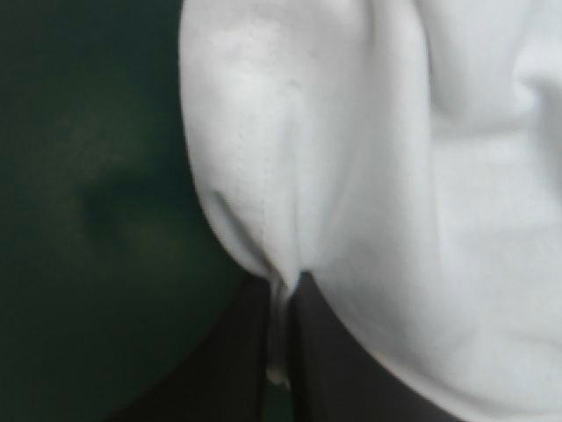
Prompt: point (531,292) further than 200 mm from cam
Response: no

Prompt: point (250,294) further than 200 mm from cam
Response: no

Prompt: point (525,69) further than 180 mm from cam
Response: no

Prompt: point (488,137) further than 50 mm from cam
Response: yes

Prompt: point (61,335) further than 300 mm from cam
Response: no

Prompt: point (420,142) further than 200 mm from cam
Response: no

